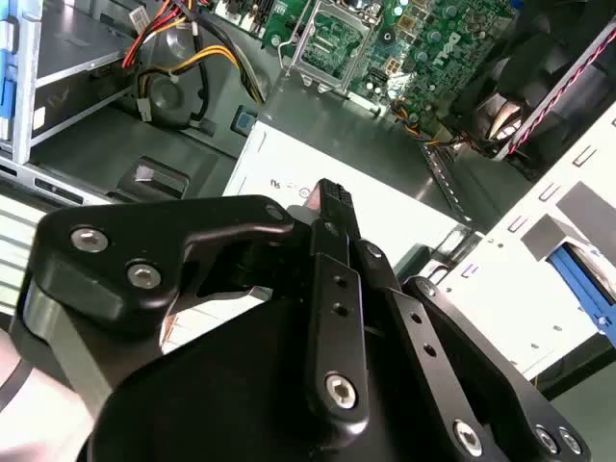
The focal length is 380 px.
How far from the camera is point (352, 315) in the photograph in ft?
0.274

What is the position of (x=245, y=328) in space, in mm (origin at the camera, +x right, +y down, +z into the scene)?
(-13, 21, 79)

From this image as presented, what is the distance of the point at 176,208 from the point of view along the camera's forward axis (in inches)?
3.71

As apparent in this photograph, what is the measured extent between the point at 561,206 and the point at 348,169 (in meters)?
0.263

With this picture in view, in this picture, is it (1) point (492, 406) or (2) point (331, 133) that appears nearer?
(1) point (492, 406)

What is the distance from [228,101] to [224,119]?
17 mm

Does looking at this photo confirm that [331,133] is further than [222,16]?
No

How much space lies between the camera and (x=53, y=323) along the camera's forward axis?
0.071m

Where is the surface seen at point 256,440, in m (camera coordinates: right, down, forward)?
(-0.008, 0.033, 0.058)

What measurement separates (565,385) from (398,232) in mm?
2109

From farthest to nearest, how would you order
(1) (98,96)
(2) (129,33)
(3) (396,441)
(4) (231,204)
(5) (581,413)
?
1. (5) (581,413)
2. (2) (129,33)
3. (1) (98,96)
4. (4) (231,204)
5. (3) (396,441)

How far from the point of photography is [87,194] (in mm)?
213

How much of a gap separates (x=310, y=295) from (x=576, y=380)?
2.230 metres

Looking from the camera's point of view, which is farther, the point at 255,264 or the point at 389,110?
the point at 389,110

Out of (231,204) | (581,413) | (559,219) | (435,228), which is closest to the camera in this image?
(231,204)

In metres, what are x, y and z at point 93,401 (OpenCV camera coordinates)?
(-0.036, 0.029, 0.064)

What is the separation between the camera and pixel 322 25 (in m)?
0.289

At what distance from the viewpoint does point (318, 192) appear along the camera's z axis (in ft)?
0.487

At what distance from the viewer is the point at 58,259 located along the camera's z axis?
66 mm

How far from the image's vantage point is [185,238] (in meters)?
0.086

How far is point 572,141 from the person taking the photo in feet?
0.590

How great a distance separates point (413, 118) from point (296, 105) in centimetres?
12.8

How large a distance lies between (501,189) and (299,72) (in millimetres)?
169
